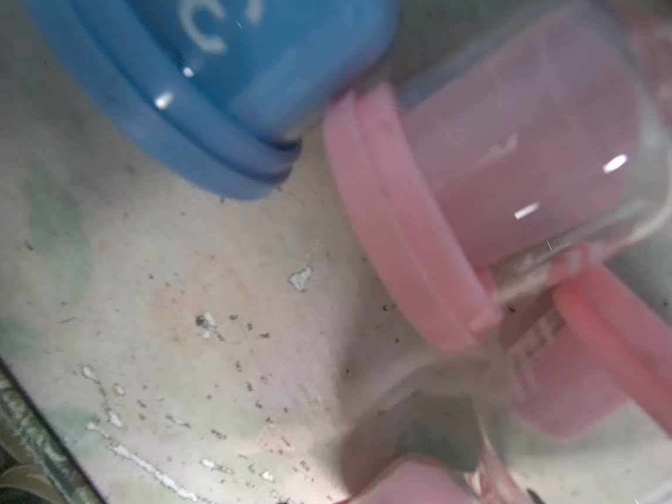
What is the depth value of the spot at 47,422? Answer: about 0.142 m
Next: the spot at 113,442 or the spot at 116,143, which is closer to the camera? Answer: the spot at 116,143
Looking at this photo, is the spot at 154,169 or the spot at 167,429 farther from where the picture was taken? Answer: the spot at 167,429
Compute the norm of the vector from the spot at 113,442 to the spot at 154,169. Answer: about 0.088 m
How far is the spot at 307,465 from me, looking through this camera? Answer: about 0.119 m
